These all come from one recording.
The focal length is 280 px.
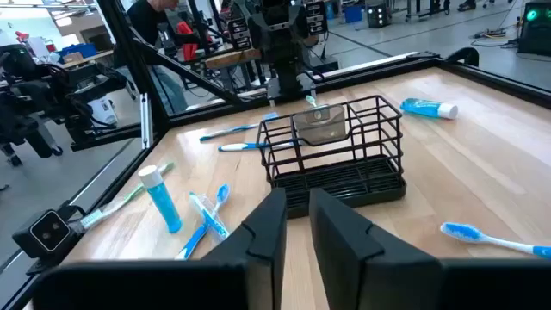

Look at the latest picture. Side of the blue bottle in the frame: left.
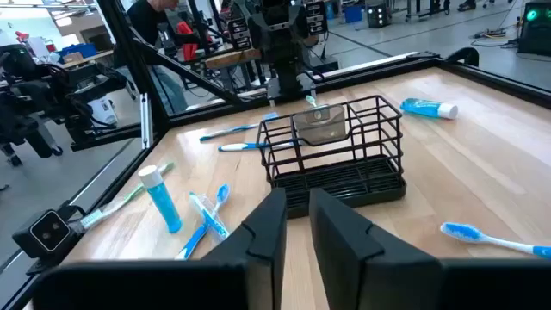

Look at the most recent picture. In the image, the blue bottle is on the left.
